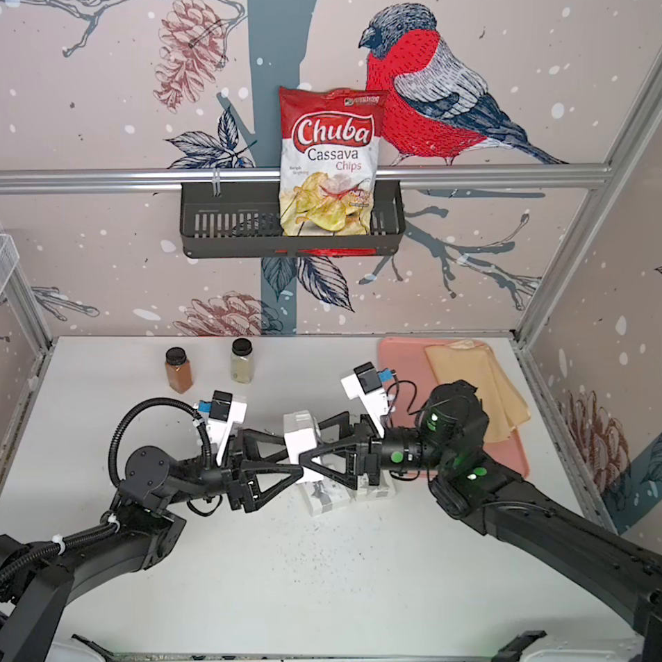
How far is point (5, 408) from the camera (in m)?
1.147
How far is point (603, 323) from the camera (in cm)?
98.7
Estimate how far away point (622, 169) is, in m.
0.911
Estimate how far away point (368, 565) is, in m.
0.883
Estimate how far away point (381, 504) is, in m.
0.943
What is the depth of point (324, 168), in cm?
86.3
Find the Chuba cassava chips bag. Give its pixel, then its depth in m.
(329, 137), 0.840 m
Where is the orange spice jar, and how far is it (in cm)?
(180, 374), 109.5 cm
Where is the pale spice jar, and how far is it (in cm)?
(242, 359), 108.7 cm
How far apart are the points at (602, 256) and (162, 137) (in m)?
0.886
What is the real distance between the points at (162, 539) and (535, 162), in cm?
93.7
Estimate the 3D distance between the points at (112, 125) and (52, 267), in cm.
36.1
